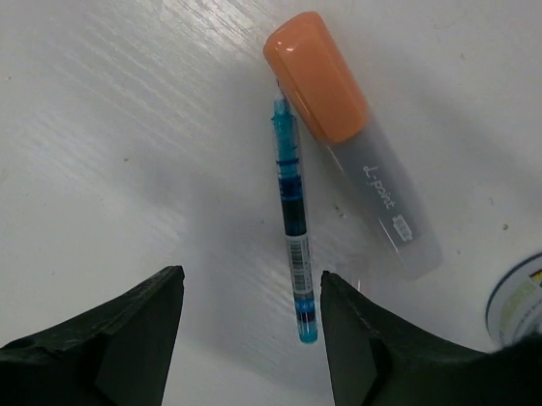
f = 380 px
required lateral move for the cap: right
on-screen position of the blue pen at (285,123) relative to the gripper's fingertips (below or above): above
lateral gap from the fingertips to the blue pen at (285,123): right by 1.4 cm
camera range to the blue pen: 14.8 cm
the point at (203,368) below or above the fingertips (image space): below
